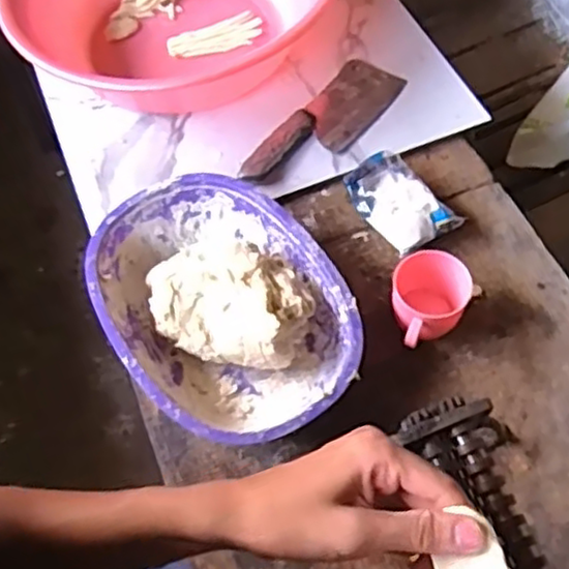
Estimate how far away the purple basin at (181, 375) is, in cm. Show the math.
Edges: (137, 194), (310, 423)
True span ≈ 29.2 cm
Apparent span = √((310 - 137)² + (423 - 194)²) = 287 px
Focal length ≈ 720 px
Distance = focal length · true span / apparent span = 720 · 29.2 / 287 = 73.3 cm
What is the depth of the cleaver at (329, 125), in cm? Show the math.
Edges: (256, 182), (379, 67)
True span ≈ 20.3 cm
Apparent span = √((379 - 256)² + (182 - 67)²) = 168 px
Distance = focal length · true span / apparent span = 720 · 20.3 / 168 = 87.0 cm
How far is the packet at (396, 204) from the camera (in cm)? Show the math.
Edges: (359, 164), (435, 239)
True span ≈ 12.0 cm
Apparent span = √((435 - 359)² + (239 - 164)²) = 107 px
Distance = focal length · true span / apparent span = 720 · 12.0 / 107 = 80.7 cm
